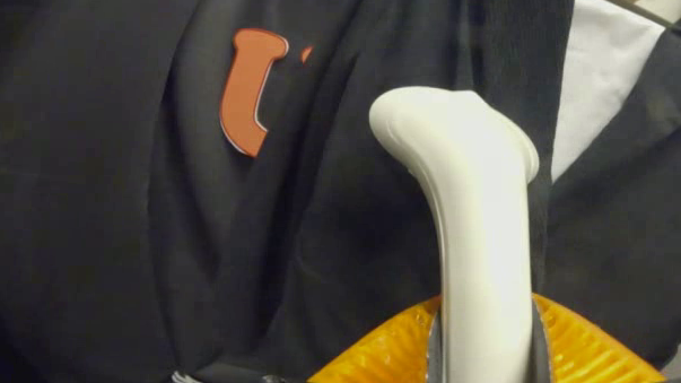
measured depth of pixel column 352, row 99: 22.8 centimeters.
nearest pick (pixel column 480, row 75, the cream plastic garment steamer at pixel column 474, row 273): The cream plastic garment steamer at pixel column 474, row 273.
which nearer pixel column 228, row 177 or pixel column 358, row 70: Pixel column 358, row 70.
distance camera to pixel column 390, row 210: 22.3 centimeters.
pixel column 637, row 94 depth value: 16.6 centimeters.
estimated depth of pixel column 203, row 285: 91.1 centimeters.
